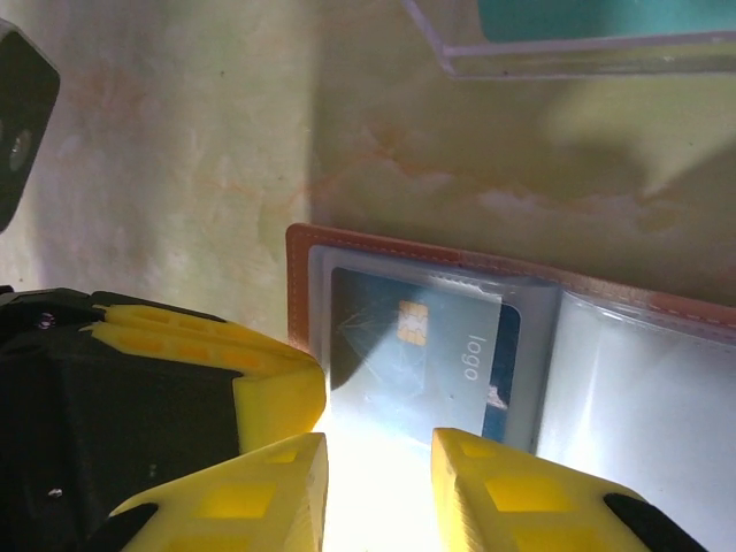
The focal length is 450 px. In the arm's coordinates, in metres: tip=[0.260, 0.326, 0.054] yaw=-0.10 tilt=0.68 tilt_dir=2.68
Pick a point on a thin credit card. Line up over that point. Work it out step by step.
Thin credit card: at (415, 351)
Where the gripper would land: (441, 401)
Offset right in the picture ≈ -0.007 m
Offset up in the picture ≈ 0.011 m
Picture right, in the arm's axes = (cos(yaw), sin(yaw)) = (cos(-0.10), sin(-0.10)) = (0.995, -0.100)
Picture up, in the arm's axes = (-sin(yaw), cos(yaw)) = (0.100, 0.995)
Move = offset right * picture right + offset up * picture up = -0.007 * (0.995, -0.100) + 0.011 * (0.100, 0.995) = (-0.006, 0.012) m
Target = tip + move = (0.260, 0.326) + (-0.006, 0.012) = (0.254, 0.338) m
Distance to move = sqrt((-0.006)^2 + 0.012^2) = 0.013 m
Already lined up (within 0.02 m)? 0.013 < 0.02, so yes
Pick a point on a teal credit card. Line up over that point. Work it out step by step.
Teal credit card: at (507, 20)
Where the gripper would land: (441, 401)
Offset right in the picture ≈ 0.015 m
Offset up in the picture ≈ 0.085 m
Picture right, in the arm's axes = (cos(yaw), sin(yaw)) = (cos(-0.10), sin(-0.10)) = (0.995, -0.100)
Picture up, in the arm's axes = (-sin(yaw), cos(yaw)) = (0.100, 0.995)
Move = offset right * picture right + offset up * picture up = 0.015 * (0.995, -0.100) + 0.085 * (0.100, 0.995) = (0.023, 0.083) m
Target = tip + move = (0.260, 0.326) + (0.023, 0.083) = (0.283, 0.409) m
Distance to move = sqrt(0.023^2 + 0.083^2) = 0.086 m
Already lined up (within 0.02 m)? 0.086 >= 0.02, so no
